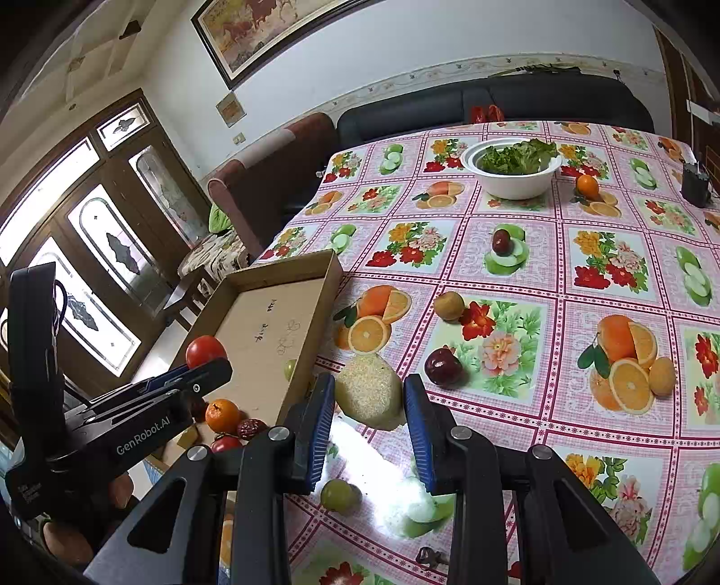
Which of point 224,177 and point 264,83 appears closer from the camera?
point 224,177

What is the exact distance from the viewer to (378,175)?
510mm

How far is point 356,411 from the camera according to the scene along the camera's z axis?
0.112 m

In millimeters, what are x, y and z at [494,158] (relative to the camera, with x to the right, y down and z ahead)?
(181, -215, 321)

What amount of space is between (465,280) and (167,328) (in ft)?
10.797

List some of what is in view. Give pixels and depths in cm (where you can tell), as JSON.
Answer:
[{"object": "dark red apple", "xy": [443, 367], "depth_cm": 19.6}, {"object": "tray", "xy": [288, 275], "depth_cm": 37.6}, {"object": "dark red fruit", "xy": [501, 241], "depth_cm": 26.5}, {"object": "black sofa", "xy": [555, 99]}, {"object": "pale yellow rough-skinned fruit", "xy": [369, 392], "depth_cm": 11.2}, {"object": "yellowish fruit", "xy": [662, 376]}]

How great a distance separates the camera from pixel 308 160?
1529 mm

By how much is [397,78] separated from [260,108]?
3.970 feet

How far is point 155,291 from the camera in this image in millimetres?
2462

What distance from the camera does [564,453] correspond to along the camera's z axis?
131 millimetres

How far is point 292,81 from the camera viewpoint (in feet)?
4.821

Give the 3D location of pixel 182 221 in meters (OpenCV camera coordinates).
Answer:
(-2.205, -1.059, 2.646)

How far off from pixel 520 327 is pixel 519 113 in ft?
4.336

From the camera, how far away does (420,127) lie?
126.4cm

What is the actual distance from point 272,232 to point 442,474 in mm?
1583

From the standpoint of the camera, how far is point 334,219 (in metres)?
0.467

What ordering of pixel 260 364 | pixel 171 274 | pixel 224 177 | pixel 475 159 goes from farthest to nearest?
1. pixel 171 274
2. pixel 224 177
3. pixel 475 159
4. pixel 260 364

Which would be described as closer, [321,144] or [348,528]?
[348,528]
